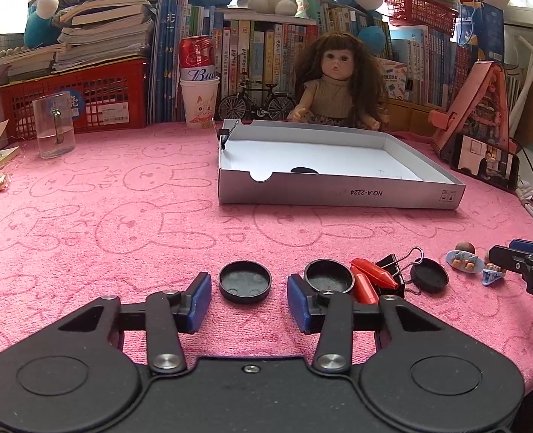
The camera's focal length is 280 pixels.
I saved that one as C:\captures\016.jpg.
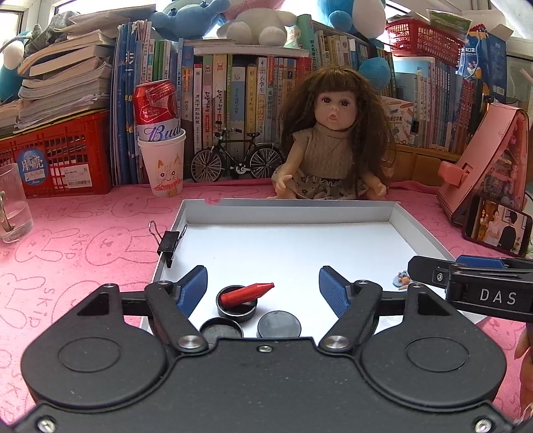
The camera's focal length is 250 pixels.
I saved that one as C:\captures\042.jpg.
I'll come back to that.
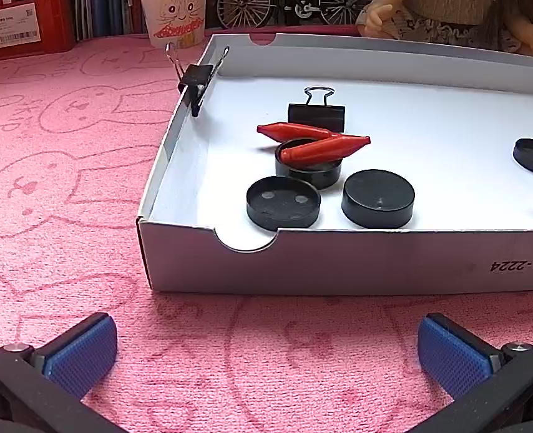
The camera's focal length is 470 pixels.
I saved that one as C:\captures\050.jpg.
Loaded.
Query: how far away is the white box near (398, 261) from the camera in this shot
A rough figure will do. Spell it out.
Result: one hundred fifty-eight millimetres
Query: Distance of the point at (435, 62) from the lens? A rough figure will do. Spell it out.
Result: three hundred thirty-four millimetres
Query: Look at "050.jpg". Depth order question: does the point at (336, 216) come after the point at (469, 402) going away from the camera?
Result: yes
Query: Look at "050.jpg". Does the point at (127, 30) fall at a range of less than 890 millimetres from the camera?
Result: yes
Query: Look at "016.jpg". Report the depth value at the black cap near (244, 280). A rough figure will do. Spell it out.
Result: one hundred seventy-seven millimetres
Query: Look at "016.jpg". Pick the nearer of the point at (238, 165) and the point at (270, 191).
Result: the point at (270, 191)
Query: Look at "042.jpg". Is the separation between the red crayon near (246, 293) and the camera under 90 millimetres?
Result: no
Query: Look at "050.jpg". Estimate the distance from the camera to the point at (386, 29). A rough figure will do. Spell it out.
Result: three hundred eighty-one millimetres
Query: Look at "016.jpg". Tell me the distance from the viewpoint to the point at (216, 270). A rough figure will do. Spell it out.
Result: one hundred eighty-eight millimetres
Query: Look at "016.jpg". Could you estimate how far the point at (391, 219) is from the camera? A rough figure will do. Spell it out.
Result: two hundred sixty-eight millimetres
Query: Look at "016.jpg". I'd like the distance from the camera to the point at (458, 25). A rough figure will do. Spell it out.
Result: five hundred seventy-nine millimetres
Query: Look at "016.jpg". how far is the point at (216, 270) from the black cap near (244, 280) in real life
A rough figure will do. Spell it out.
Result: twenty-three millimetres
